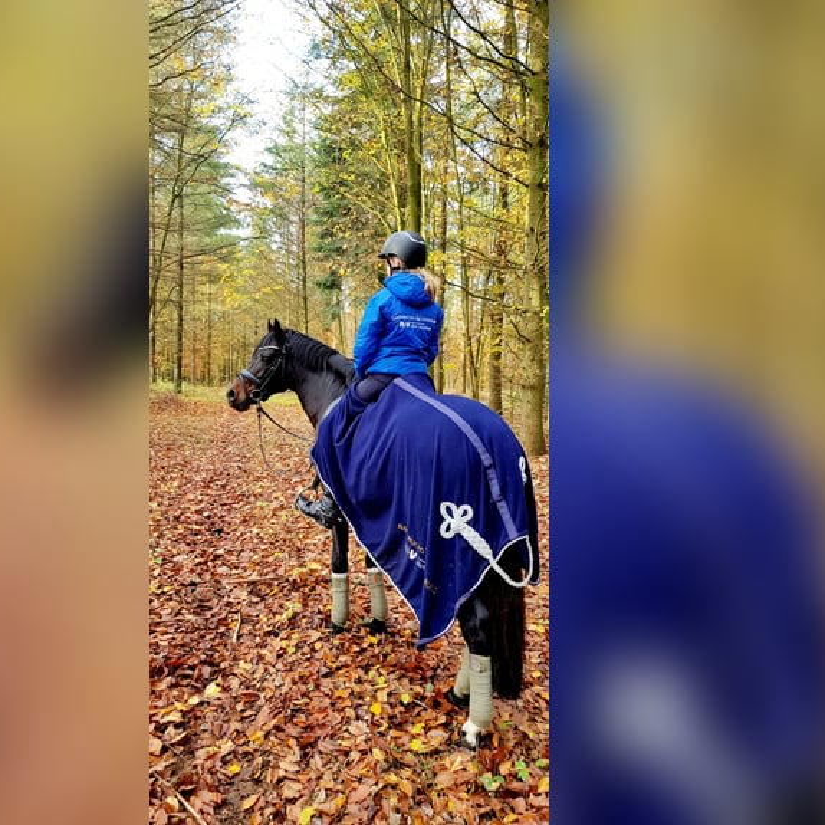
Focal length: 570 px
What is the real-world size of the white cord on blanket at <476, 541> at its longest, in feet? Leave out the unit.
1.4
The white leg wrap at <480, 692> — how wide is it in reality, in feet? Leave out the unit.
0.3
Which object, the blue horse blanket at <429, 490> or the rider, has more distance to the camera?
rider
Planning a pinch grasp: is the rider narrower than the 0.65 feet finger gap?
no
I want to know how far the white cord on blanket at <476, 541> is from the camera. Answer in feet. Leave out the unit.
7.0
